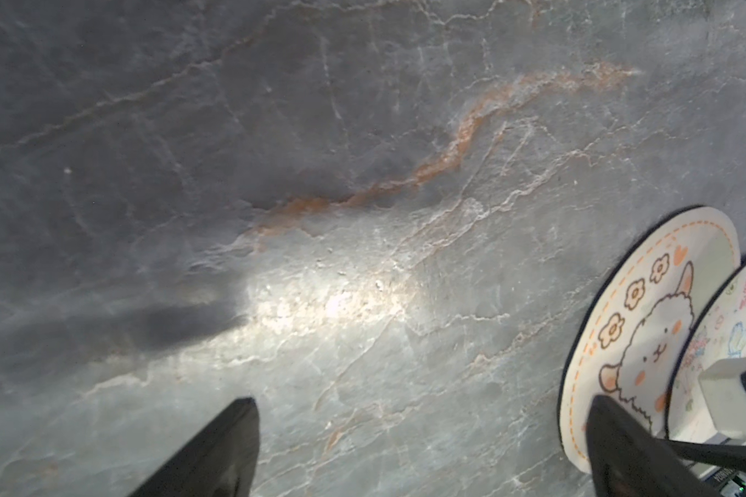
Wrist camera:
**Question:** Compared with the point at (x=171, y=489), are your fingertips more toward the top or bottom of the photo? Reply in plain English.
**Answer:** The fingertips are nearer the top of the photo than the point at (x=171, y=489).

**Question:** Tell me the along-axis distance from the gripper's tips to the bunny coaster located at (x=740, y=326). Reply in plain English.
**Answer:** 15.9 centimeters forward.

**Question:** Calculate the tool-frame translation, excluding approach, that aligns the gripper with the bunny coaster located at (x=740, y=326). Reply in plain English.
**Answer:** The gripper should go 26.1 centimeters right and 12.0 centimeters down.

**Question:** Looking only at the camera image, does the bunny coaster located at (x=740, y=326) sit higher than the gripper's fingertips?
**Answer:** Yes.

